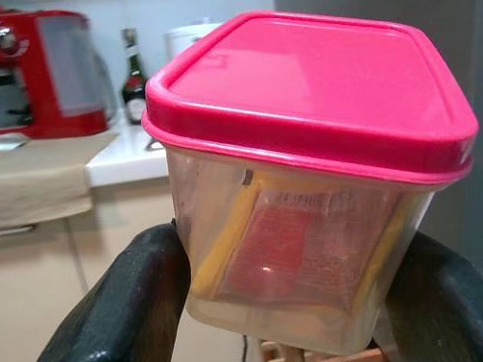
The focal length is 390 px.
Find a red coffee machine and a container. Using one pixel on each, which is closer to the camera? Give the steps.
Red coffee machine: at (44, 47), depth ≈ 84.5 cm
Container: at (313, 132), depth ≈ 6.3 cm
Comparison: 6.3 < 84.5
Closer to the camera: container
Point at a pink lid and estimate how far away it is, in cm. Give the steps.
Pixel: (335, 95)
Edge pixels: (160, 70), (472, 112)
Size in pixels = sqrt((472 - 160)^2 + (112 - 70)^2) = 315 px
True size ≈ 6.0 cm
Distance from the camera = focal length * true size / size in pixels = 390 * 6.0 / 315 = 7.4 cm
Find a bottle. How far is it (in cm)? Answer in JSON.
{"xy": [132, 93], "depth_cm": 97.7}
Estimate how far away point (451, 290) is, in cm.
7.0
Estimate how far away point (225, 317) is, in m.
0.107
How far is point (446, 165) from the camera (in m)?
0.063
